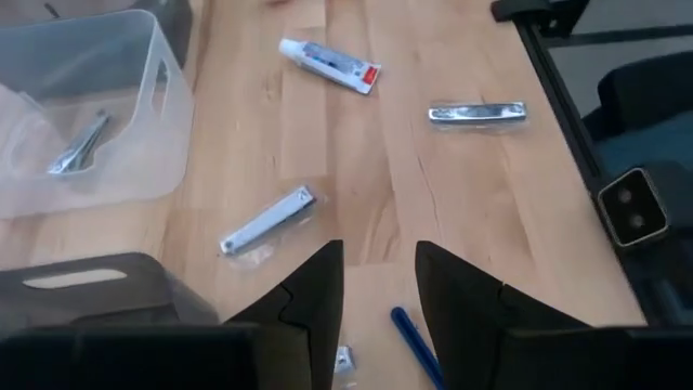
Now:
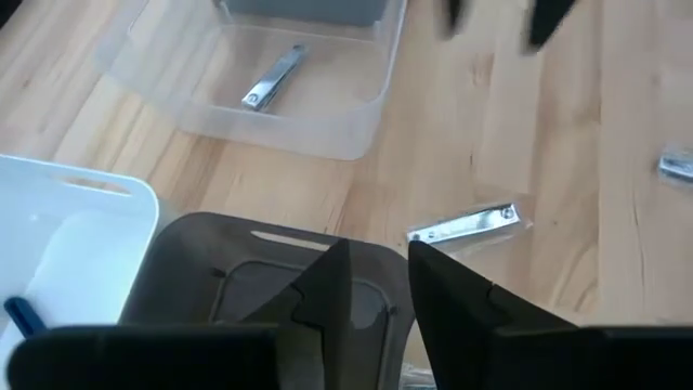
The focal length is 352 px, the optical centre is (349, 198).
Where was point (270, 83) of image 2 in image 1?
[74, 150]
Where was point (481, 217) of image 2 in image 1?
[280, 207]
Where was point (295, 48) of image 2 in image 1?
[99, 115]
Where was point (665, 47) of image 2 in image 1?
[419, 27]
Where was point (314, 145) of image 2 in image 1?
[125, 192]
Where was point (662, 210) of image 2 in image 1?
[441, 153]
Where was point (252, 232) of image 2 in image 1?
[27, 282]
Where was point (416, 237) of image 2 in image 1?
[229, 244]
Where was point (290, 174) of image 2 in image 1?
[110, 226]
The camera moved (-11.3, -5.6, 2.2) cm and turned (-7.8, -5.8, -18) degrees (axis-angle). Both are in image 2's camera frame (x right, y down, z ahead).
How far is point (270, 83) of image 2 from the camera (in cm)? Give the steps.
In image 1: (74, 150)
Lens distortion: small
Corrected for the turn = (74, 150) rotated by (7.8, 5.8, 18) degrees = (151, 29)
Disparity in x = 151 − 270 = -119 px
Pixels from centre = 151 − 349 = -198 px
Depth = (focal length × move right − pixels from centre × move ahead) / disparity = (352 × (-11.3) − (-198) × 2.2) / (-119) = (-3977.6 − (-435.6)) / (-119) = -3542 / (-119) = 29.8 cm
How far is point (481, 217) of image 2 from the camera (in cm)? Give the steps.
In image 1: (280, 207)
Lens distortion: small
Corrected for the turn = (280, 207) rotated by (7.8, 5.8, 18) degrees = (323, 144)
Disparity in x = 323 − 481 = -158 px
Pixels from centre = 323 − 349 = -26 px
Depth = (focal length × move right − pixels from centre × move ahead) / disparity = (352 × (-11.3) − (-26) × 2.2) / (-158) = (-3977.6 − (-57.2)) / (-158) = -3920.4 / (-158) = 24.8 cm
